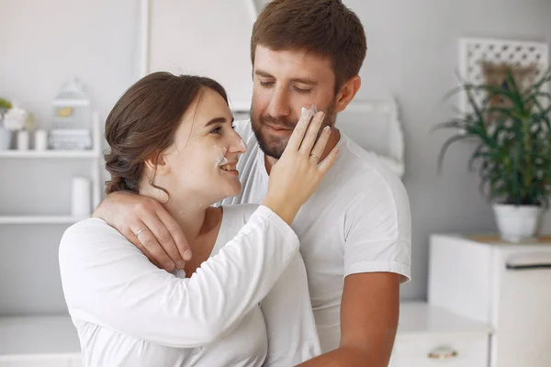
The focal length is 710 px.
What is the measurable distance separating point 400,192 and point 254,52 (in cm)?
47

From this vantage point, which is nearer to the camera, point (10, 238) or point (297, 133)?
point (297, 133)

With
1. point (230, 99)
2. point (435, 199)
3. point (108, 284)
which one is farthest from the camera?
point (435, 199)

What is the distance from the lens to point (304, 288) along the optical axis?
1.45m

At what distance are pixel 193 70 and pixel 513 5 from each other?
1.82 m

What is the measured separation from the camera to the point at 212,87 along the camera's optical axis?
4.72 ft

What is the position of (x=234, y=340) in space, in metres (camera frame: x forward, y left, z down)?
(1.29, 0.07, 0.29)

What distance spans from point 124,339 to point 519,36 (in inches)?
124

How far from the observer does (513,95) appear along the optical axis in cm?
335

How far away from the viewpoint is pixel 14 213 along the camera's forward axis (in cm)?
308

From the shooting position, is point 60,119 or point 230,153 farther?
point 60,119

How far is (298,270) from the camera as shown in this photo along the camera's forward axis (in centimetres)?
144

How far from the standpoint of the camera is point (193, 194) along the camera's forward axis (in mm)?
1397

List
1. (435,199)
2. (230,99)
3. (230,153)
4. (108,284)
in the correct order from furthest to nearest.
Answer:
1. (435,199)
2. (230,99)
3. (230,153)
4. (108,284)

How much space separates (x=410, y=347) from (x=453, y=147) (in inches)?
45.5

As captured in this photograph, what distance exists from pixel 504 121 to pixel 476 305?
3.08 ft

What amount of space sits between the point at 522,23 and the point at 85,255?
3.17 m

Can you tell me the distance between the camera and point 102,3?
3113 mm

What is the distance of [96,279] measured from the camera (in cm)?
118

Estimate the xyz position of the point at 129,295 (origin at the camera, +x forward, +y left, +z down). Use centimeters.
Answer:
(116, 24, 18)

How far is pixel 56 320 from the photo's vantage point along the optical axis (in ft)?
9.96

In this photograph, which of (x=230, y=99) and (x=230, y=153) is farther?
(x=230, y=99)

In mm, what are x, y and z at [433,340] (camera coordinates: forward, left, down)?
(3033, -677, 673)
